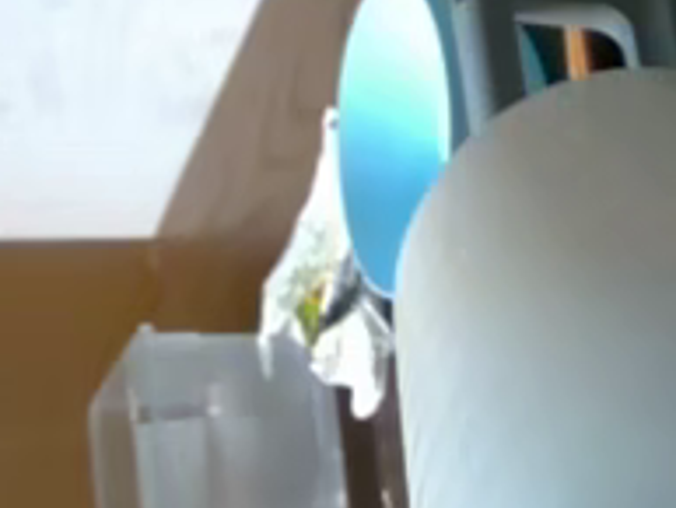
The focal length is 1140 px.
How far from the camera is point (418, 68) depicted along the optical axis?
457 millimetres

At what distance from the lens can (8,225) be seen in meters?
1.237

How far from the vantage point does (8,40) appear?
33.33 inches

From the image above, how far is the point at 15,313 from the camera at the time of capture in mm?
1257

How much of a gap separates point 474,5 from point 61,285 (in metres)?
1.101

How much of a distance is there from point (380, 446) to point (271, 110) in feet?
0.975

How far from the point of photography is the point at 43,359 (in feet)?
4.101

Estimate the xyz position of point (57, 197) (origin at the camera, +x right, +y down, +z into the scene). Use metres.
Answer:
(-0.274, -0.054, 1.168)

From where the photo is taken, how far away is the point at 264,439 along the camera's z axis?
0.669 metres

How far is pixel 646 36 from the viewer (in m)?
0.239

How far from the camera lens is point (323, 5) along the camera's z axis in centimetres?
67.1

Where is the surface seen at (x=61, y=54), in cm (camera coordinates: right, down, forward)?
(-20.2, -14.7, 87.6)

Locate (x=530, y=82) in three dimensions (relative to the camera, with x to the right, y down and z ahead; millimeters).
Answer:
(40, -35, 230)

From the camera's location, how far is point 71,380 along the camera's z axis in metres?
1.251
